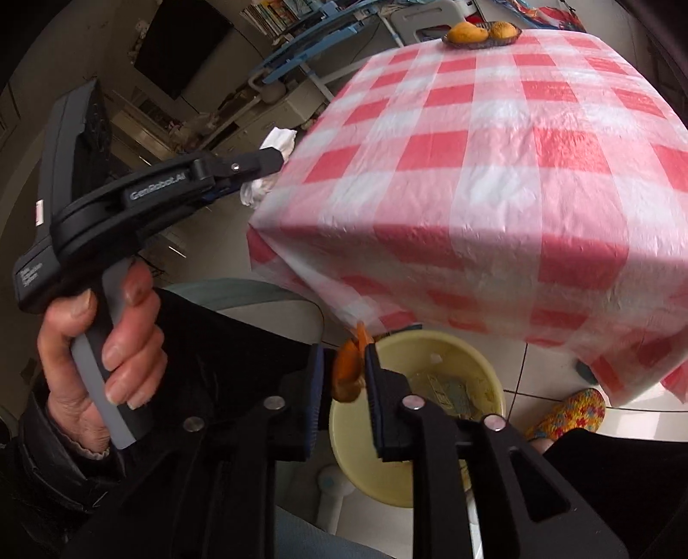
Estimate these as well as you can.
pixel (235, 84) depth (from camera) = 150.6 cm
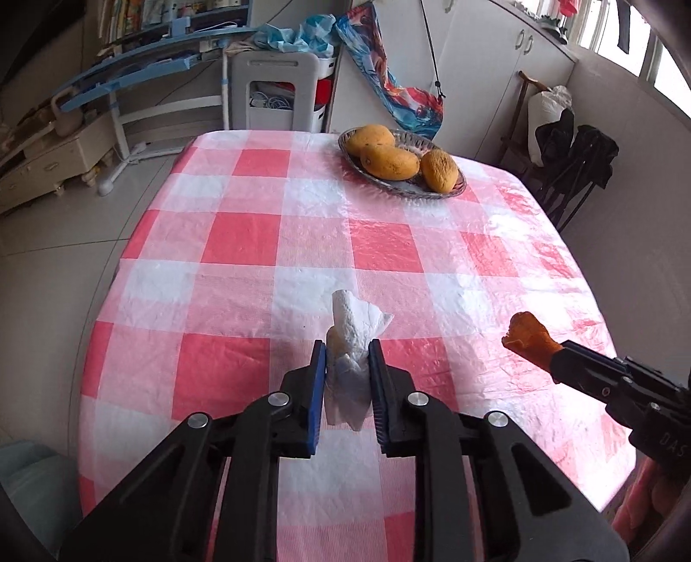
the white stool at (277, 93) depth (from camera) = 81.9 cm
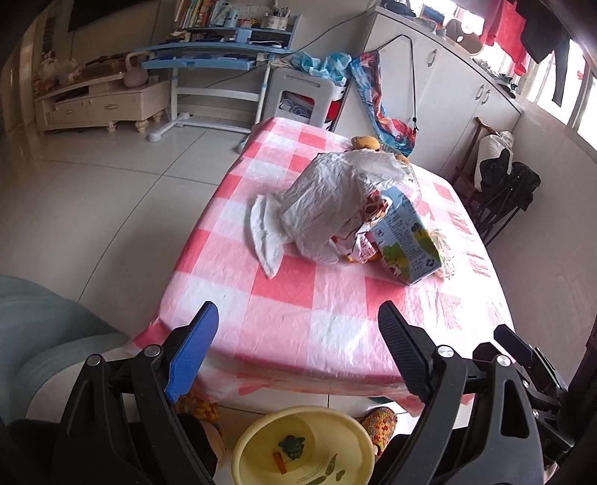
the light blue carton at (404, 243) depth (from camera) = 23.5 cm
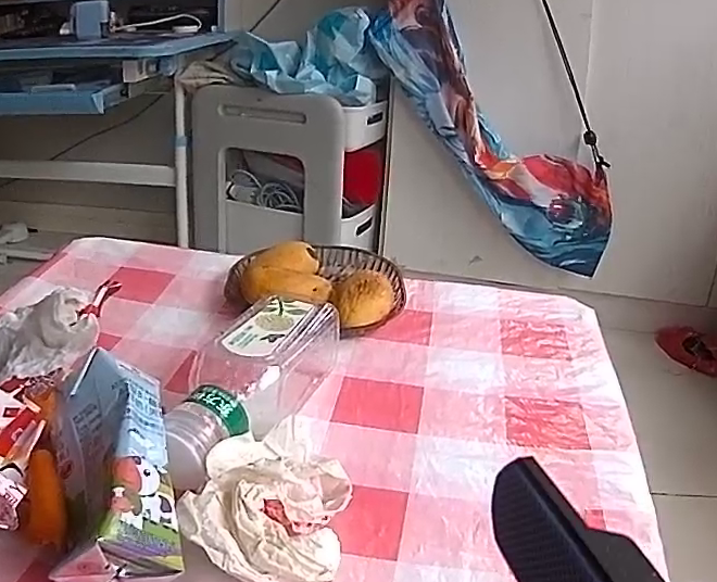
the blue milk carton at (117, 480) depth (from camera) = 25.4 cm
